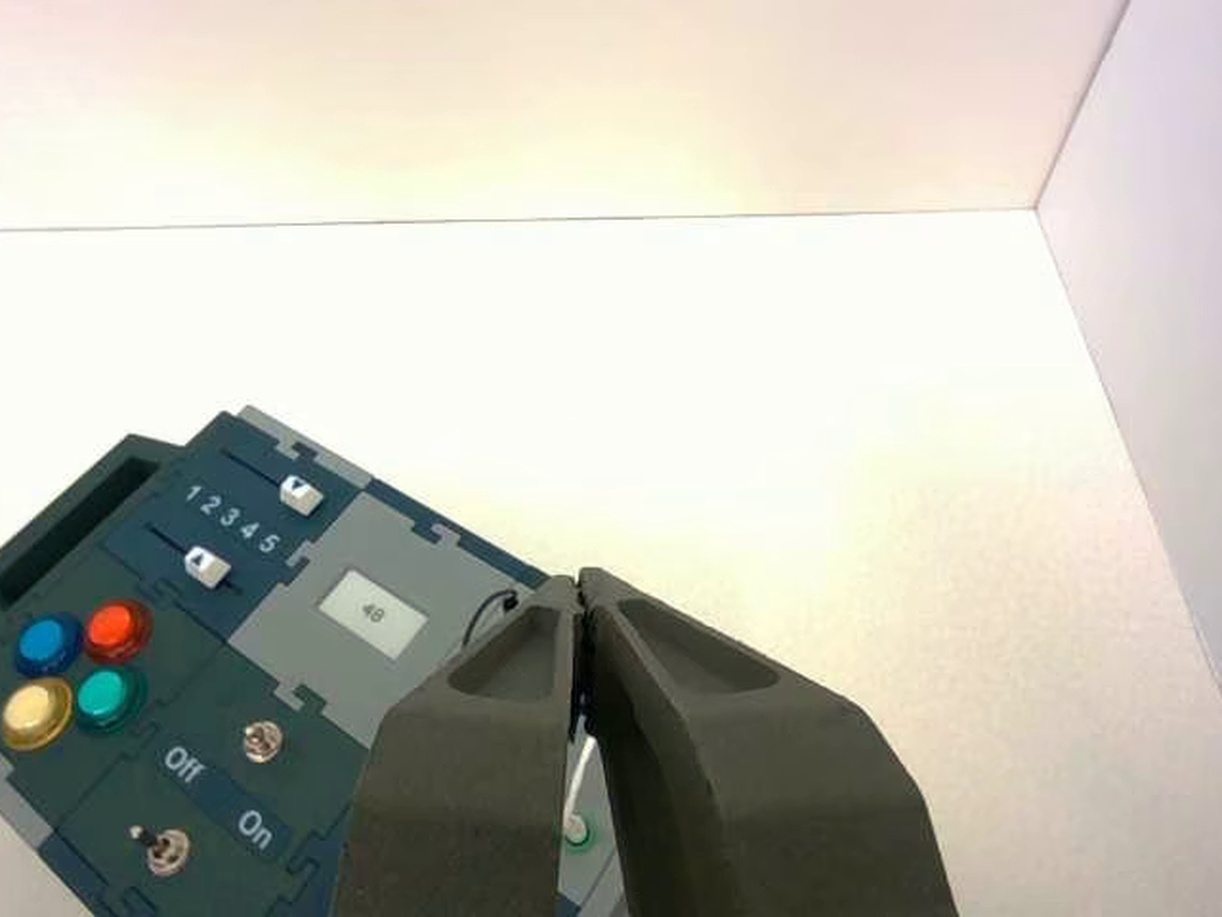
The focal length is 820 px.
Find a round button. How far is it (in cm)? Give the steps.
Pixel: (115, 631)
Opposite edges: (84, 632), (149, 632)
Size in the image = 149 - 84 = 65 px
Real size ≈ 3.0 cm
Depth = focal length * real size / size in the image = 820 * 3.0 / 65 = 37.8 cm
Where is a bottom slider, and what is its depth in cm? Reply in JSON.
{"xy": [209, 570], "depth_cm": 39.2}
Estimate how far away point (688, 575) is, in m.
0.470
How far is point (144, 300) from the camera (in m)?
0.664
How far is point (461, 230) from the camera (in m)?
0.673
